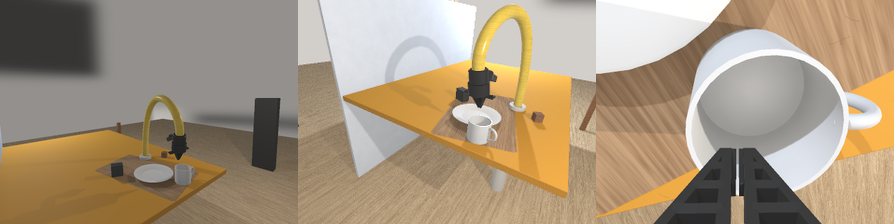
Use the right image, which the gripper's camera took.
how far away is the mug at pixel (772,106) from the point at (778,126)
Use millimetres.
19 millimetres.
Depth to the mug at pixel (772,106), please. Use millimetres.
233 millimetres.
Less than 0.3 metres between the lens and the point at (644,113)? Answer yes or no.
Yes.
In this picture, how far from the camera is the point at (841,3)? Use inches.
8.3 inches.
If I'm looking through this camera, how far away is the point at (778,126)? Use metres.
0.240 metres.
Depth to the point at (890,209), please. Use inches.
45.7 inches.
